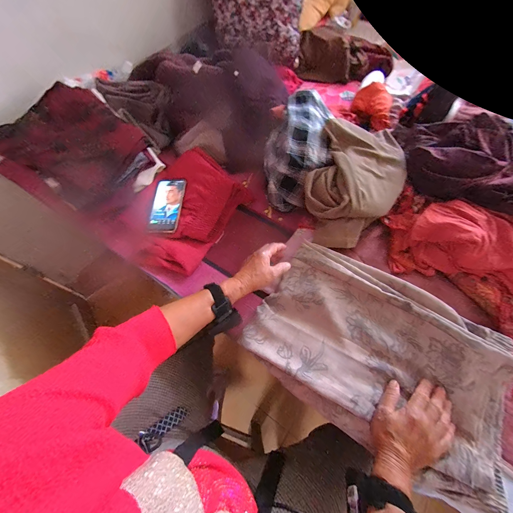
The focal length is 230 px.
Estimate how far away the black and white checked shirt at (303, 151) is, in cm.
59.2
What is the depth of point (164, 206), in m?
0.590
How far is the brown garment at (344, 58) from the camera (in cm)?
90.9
